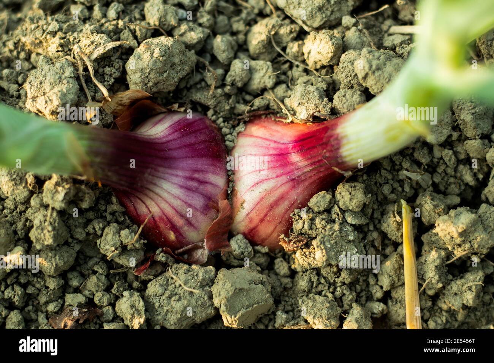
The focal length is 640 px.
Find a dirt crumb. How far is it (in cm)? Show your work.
Location: (241, 296)
Edges: (219, 271), (260, 316)
Size in the image = sqrt((260 - 219)**2 + (316 - 271)**2) = 61 px
True size ~ 2.3 cm
Distance from the camera = focal length * true size / size in the image = 640 * 2.3 / 61 = 24.1 cm
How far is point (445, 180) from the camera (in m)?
0.252
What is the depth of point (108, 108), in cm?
24.5
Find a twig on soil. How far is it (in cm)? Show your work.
Location: (296, 62)
Edges: (271, 42), (327, 77)
Size in the image = sqrt((327 - 271)**2 + (77 - 42)**2) = 66 px
True size ~ 2.8 cm
Distance from the camera = focal length * true size / size in the image = 640 * 2.8 / 66 = 27.2 cm
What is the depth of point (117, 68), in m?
0.252
